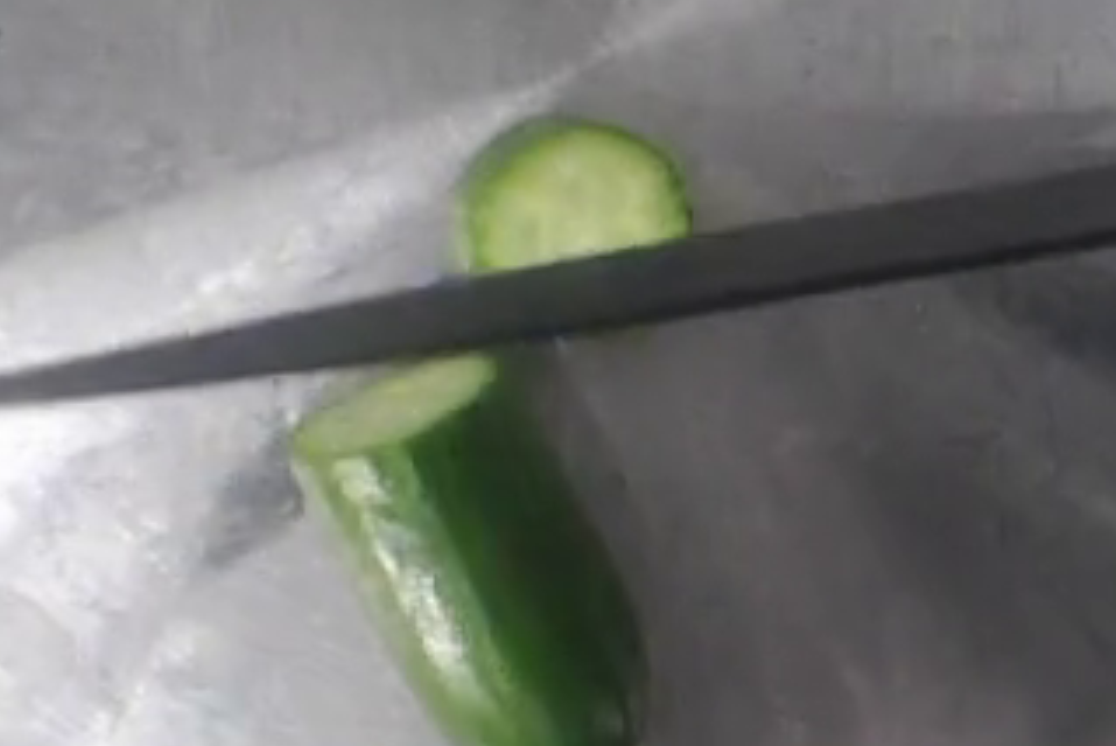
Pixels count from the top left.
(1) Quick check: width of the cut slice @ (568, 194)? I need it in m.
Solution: 0.017 m wide.
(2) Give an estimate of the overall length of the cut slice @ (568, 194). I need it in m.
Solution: Estimated 0.027 m.
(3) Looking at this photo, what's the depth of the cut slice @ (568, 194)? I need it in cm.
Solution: About 19.8 cm from the camera.
